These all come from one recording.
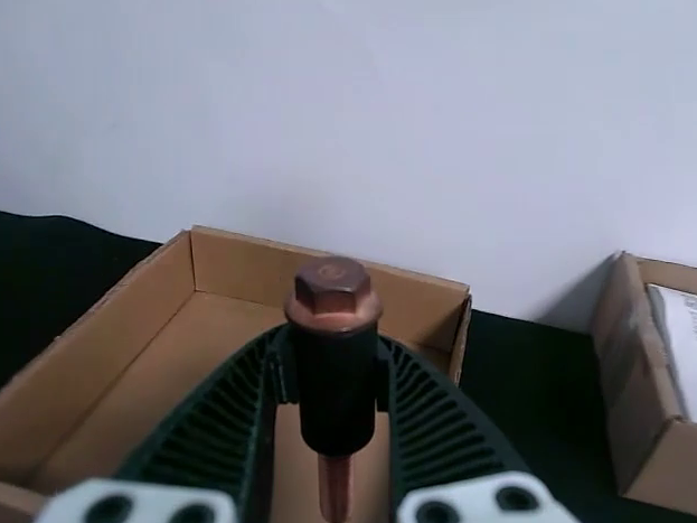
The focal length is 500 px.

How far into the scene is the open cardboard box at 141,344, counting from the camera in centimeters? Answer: 24.6cm
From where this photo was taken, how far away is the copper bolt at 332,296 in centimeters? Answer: 10.0cm
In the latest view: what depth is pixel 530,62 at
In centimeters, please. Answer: 21.9cm
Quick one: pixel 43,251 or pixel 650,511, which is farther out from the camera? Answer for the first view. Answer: Pixel 43,251
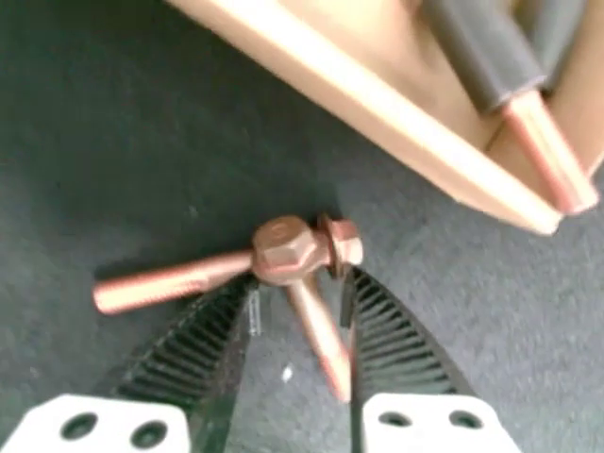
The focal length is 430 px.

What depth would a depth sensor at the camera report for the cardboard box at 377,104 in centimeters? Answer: 8.4cm
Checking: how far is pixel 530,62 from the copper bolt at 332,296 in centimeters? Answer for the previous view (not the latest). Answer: 17.2cm
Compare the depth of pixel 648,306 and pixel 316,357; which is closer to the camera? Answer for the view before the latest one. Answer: Pixel 316,357
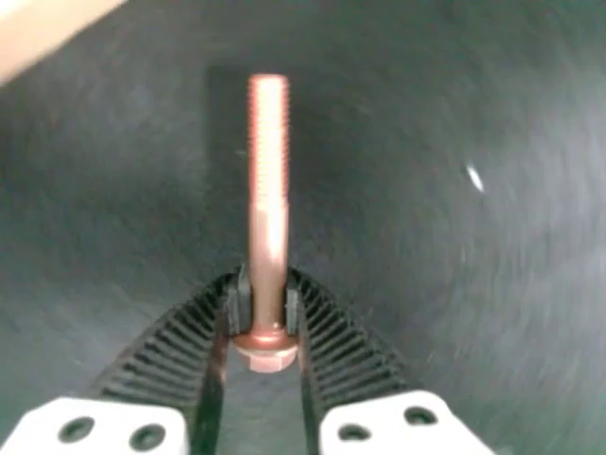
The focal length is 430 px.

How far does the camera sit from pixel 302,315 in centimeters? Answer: 10.8cm
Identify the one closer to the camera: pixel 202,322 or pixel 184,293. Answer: Pixel 202,322
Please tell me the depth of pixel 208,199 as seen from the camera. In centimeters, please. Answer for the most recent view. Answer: 12.6cm
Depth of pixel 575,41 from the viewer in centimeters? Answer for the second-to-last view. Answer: 12.4cm
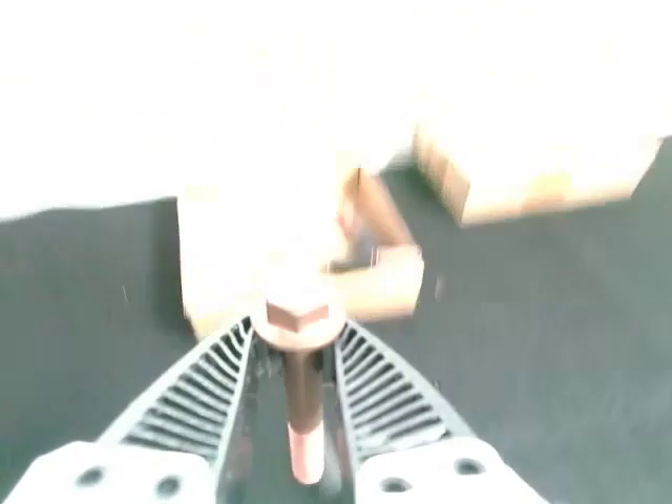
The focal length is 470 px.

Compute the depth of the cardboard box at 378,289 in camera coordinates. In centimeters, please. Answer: 30.5cm
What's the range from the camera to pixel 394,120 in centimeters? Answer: 44.4cm
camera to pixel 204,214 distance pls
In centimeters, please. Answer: 40.3cm
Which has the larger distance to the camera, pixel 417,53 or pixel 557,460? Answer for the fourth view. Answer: Pixel 417,53
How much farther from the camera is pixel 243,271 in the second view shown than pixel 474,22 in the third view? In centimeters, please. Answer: 2.2cm
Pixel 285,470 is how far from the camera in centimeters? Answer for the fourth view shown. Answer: 26.9cm
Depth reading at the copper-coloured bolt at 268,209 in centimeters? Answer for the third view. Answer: 11.1cm
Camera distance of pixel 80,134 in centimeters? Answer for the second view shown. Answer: 11.0cm
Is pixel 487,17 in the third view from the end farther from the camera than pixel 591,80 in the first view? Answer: No
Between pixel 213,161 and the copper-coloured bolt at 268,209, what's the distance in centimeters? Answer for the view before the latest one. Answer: 2.3cm
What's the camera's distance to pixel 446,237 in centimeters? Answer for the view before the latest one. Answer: 12.8cm
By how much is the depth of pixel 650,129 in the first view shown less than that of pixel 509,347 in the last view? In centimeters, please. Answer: 10.7cm
